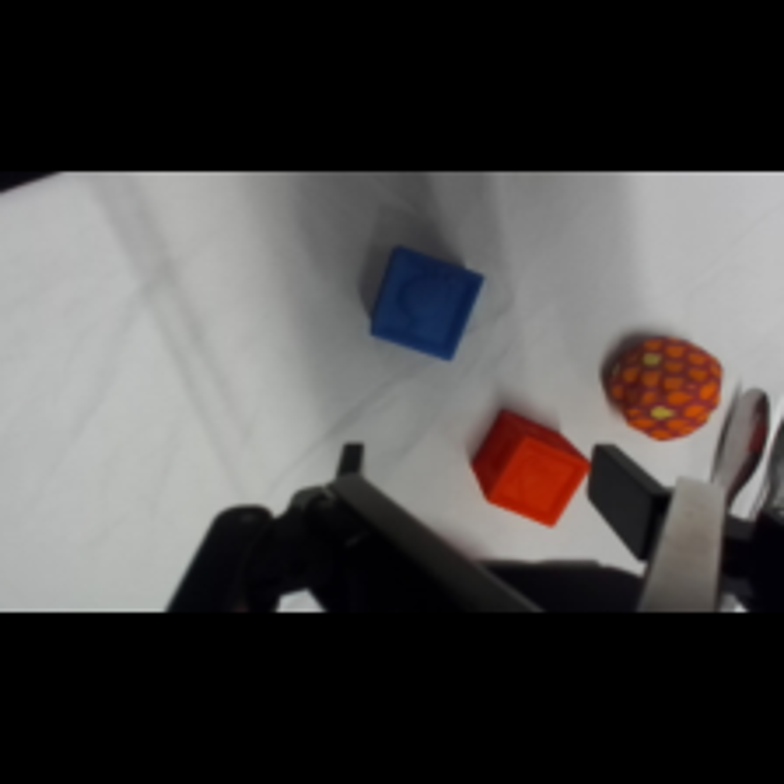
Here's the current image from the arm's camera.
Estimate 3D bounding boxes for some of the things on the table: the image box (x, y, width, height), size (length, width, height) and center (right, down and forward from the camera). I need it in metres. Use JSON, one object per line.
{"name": "orange patterned ball", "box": [609, 340, 112, 101], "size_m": [0.068, 0.057, 0.053], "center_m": [0.188, -0.004, 0.304]}
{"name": "red cube", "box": [472, 410, 116, 118], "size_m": [0.063, 0.062, 0.050], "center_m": [0.100, 0.053, 0.319]}

